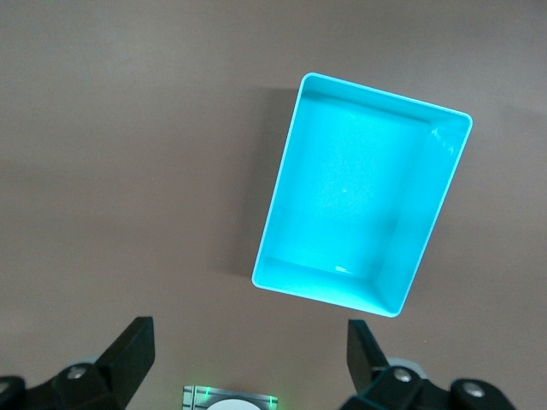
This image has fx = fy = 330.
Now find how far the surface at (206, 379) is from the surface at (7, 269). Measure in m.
0.434 m.
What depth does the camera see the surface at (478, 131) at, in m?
0.542 m.
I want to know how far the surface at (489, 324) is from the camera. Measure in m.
0.631 m.
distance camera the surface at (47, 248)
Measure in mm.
601 mm.
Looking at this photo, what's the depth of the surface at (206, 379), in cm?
67.0 cm.
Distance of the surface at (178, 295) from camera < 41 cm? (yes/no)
No.
